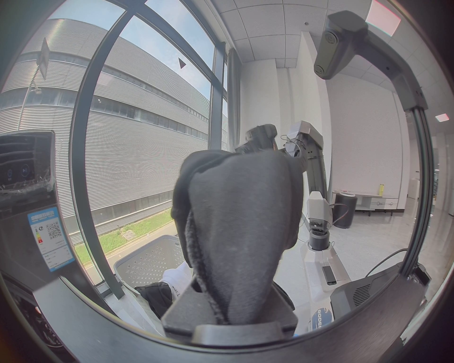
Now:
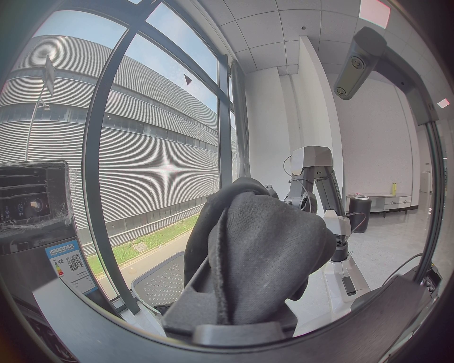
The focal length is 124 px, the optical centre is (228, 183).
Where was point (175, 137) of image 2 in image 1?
[166, 124]
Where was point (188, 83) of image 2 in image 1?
[181, 67]
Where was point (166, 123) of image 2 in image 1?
[157, 109]
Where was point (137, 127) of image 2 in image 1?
[127, 111]
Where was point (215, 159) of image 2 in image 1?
[205, 148]
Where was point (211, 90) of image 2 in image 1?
[206, 76]
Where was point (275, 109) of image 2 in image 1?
[270, 100]
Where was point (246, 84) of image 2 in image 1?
[242, 74]
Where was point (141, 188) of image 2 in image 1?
[130, 174]
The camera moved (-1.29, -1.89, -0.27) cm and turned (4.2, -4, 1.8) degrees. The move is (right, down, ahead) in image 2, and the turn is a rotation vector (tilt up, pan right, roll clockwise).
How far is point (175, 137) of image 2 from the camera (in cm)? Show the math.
Same point in image 1: (166, 124)
Lens distortion: too large to triangulate
Depth ≈ 93.2 cm
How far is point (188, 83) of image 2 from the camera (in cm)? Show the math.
Same point in image 1: (181, 67)
Lens distortion: too large to triangulate
Depth ≈ 99.5 cm
